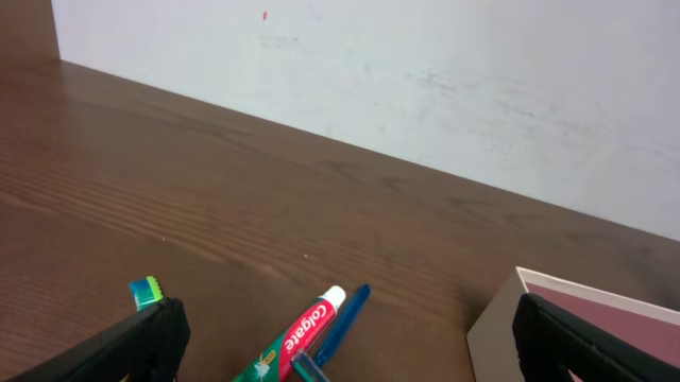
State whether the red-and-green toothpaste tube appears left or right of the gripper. left
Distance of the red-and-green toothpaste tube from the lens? 23.7 centimeters
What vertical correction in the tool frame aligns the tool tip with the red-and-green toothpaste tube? 13.7 centimeters down
